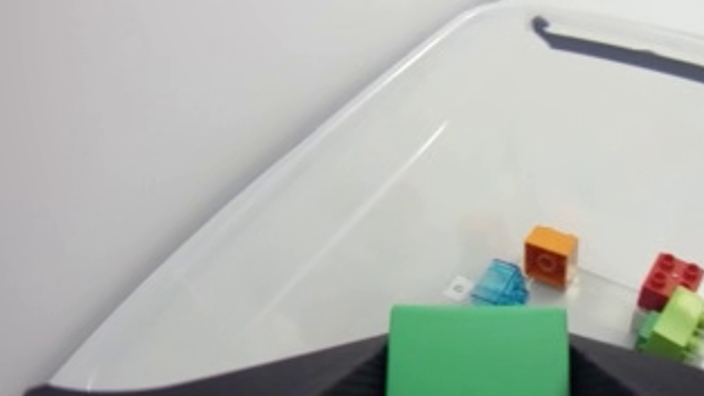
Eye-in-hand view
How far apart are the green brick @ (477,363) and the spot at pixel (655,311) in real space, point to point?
22.4 cm
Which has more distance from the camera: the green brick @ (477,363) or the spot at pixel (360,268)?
the spot at pixel (360,268)
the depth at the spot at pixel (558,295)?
31.2 cm
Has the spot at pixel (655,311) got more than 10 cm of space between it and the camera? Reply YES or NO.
YES
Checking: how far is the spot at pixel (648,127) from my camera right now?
22.9 cm
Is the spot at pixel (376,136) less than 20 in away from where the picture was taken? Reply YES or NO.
YES
